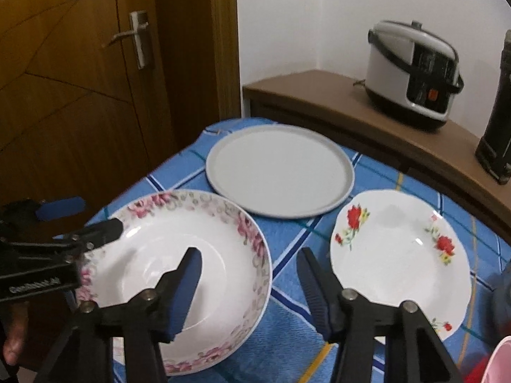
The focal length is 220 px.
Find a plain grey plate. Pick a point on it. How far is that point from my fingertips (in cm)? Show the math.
Where the fingertips would meet: pixel (248, 257), depth ≈ 12.9 cm
Plain grey plate: pixel (280, 170), depth ≈ 28.8 cm
Ahead = object depth - fingertip depth = 28.8 - 12.9 = 15.9 cm
Right of the fingertips ≈ 4.4 cm
Down from the fingertips ≈ -7.3 cm
Straight-line distance = √(ahead² + right² + down²) = √(15.9² + 4.4² + (-7.3)²) = 18.0 cm
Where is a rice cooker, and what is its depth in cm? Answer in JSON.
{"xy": [413, 76], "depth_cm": 25.0}
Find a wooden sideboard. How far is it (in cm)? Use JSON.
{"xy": [325, 97], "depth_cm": 39.8}
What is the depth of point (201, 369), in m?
0.101
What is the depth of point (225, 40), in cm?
33.9
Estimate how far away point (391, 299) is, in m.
0.152
